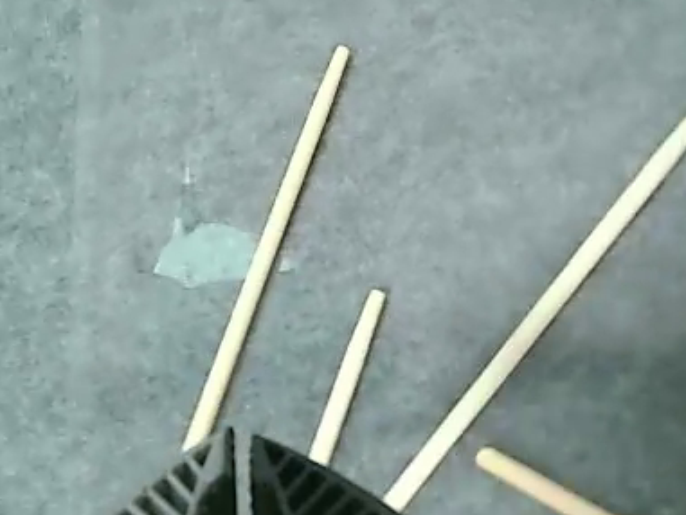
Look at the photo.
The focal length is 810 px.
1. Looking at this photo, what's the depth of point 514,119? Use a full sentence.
The range from the camera to point 514,119 is 9.1 inches.
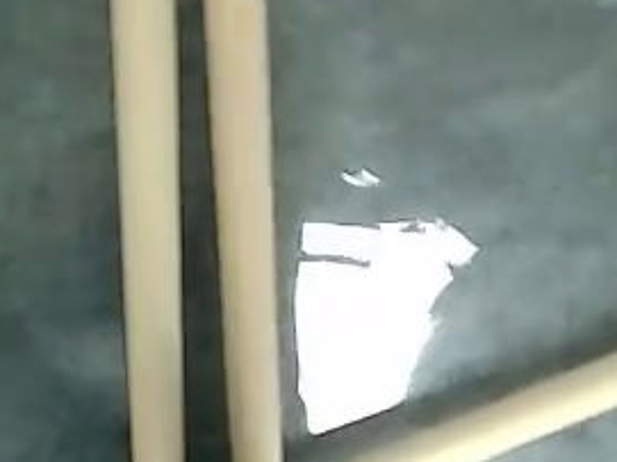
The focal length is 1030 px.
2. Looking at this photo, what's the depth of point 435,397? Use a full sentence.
The range from the camera to point 435,397 is 4.7 inches.
